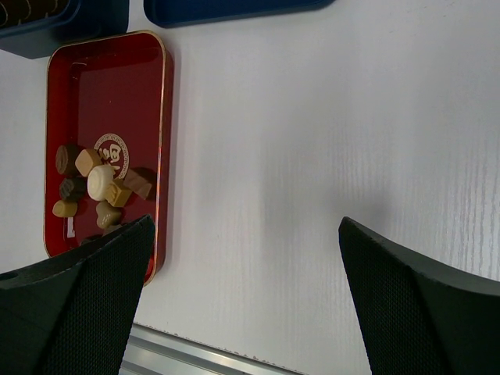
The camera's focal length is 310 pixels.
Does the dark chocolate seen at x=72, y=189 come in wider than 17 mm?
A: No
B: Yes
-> B
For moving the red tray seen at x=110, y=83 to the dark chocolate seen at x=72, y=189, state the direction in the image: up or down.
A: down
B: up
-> A
